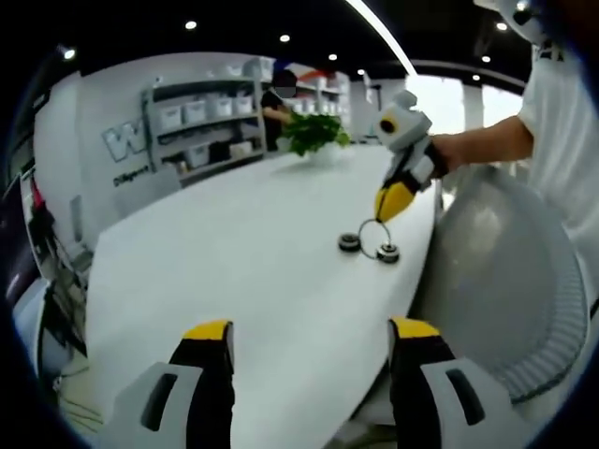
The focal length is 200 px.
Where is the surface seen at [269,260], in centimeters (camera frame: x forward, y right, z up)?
(35.4, -6.7, -5.5)

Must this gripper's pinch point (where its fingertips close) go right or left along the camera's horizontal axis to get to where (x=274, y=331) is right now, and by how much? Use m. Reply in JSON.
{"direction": "left", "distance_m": 0.043}

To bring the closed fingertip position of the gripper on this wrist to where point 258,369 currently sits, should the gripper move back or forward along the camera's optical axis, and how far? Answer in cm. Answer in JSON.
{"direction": "forward", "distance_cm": 6.2}

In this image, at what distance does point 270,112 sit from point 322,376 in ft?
5.986

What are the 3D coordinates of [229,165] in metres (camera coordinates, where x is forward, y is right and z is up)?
(2.655, -1.115, 0.953)

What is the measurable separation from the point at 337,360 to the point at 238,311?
152 mm

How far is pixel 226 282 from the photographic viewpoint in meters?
0.308

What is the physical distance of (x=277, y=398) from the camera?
147mm

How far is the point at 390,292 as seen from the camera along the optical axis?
260 mm

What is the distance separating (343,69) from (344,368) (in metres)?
5.577

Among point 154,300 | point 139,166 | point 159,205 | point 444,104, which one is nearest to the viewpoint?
point 154,300

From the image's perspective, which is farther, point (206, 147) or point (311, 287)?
point (206, 147)

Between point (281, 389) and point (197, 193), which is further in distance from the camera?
point (197, 193)

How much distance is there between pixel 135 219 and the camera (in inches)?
26.31

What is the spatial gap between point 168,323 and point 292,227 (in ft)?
1.064

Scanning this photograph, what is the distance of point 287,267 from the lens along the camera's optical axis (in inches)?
13.11

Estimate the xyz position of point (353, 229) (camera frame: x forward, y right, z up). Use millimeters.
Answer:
(421, 102, 1)

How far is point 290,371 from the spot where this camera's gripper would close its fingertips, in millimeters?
114

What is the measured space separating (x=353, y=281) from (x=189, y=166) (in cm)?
246.6

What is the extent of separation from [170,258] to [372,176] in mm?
765

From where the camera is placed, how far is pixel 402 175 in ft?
0.677

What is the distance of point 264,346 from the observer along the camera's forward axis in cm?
20.5

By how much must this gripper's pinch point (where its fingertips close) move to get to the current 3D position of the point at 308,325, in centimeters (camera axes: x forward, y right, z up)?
(11.5, -0.1, -6.1)

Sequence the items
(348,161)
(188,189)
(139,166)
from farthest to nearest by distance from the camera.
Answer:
(139,166) → (348,161) → (188,189)

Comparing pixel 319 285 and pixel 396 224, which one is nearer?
pixel 319 285

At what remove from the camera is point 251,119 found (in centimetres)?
273.3

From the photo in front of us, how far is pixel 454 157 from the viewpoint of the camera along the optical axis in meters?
0.226
